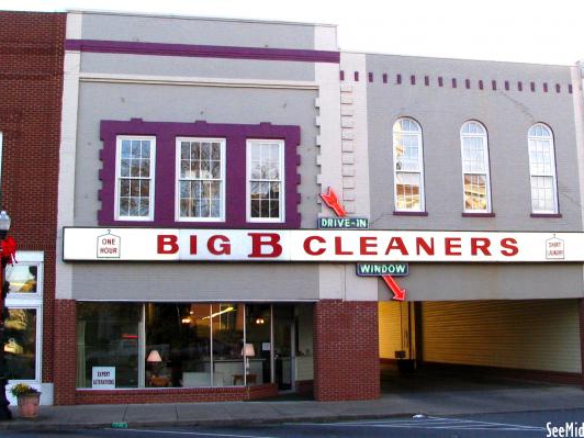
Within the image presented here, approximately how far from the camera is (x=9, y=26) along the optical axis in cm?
2067

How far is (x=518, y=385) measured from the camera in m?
23.7

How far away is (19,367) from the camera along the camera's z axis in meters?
19.7

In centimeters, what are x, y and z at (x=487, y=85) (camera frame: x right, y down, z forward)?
(572, -391, 2266)

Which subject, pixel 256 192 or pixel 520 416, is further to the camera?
pixel 256 192

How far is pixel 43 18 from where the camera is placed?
68.3 feet

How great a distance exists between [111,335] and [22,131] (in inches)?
228

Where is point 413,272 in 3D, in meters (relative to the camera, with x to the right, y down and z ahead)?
(3.31, 1.47, 21.23)

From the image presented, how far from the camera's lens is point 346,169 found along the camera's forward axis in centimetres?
2130

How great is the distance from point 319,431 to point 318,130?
8.88 metres

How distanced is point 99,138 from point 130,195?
5.60 feet

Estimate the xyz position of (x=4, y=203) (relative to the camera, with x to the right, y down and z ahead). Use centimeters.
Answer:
(-732, -39, 1993)

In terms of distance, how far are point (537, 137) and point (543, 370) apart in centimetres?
722

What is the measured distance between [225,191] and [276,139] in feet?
6.59

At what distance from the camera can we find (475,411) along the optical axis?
18.4 meters

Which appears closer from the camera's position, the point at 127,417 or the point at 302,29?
the point at 127,417

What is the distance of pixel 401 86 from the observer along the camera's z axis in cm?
2210

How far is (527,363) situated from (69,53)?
16.7 metres

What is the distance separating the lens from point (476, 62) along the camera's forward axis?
74.4 feet

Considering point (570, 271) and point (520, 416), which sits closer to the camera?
point (520, 416)

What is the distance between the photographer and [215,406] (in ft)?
64.2
